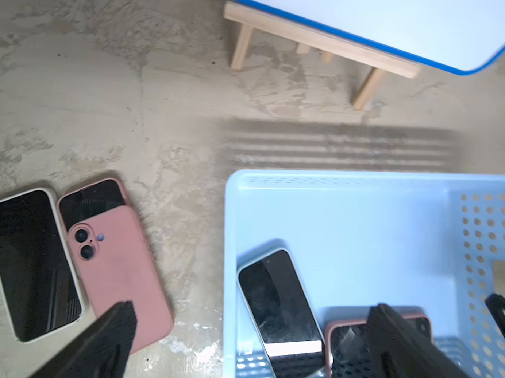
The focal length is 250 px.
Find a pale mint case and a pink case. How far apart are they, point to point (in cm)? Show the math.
Pale mint case: pixel (277, 304), depth ≈ 29.6 cm
Pink case: pixel (346, 343), depth ≈ 30.2 cm
Gap in the image plane ≈ 9.8 cm
Depth gap = 30.2 − 29.6 = 0.6 cm
Distance = √(gap in the image plane² + depth gap²) = √(9.8² + 0.6²) = 9.8 cm
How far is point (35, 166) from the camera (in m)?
0.284
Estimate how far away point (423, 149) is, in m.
0.352
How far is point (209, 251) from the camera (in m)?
0.303
